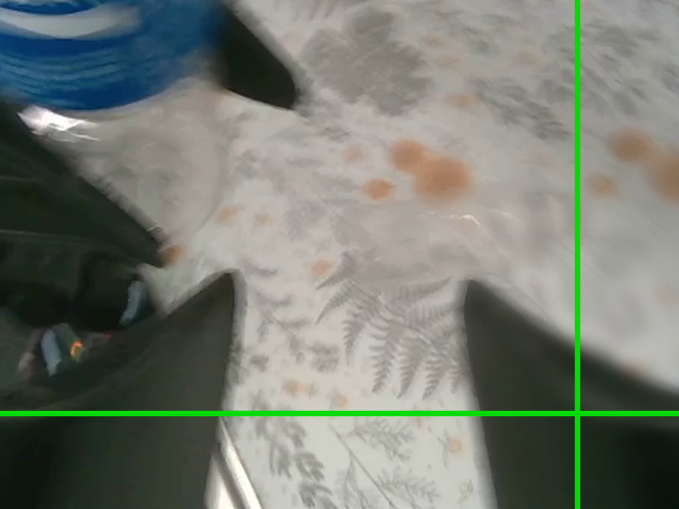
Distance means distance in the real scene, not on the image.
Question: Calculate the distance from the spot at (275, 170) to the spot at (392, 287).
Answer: Best guess: 169 mm.

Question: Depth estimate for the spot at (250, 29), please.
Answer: I'd estimate 172 mm.

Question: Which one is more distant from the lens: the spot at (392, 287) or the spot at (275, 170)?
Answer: It's the spot at (275, 170).

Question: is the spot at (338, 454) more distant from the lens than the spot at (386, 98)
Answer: No.

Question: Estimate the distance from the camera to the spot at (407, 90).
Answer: It's about 521 mm away.

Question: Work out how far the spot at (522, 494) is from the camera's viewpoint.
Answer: Roughly 93 mm from the viewpoint.

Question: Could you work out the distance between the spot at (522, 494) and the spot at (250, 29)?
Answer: Approximately 142 mm.

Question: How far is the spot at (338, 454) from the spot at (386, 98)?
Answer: It comes to 303 mm.

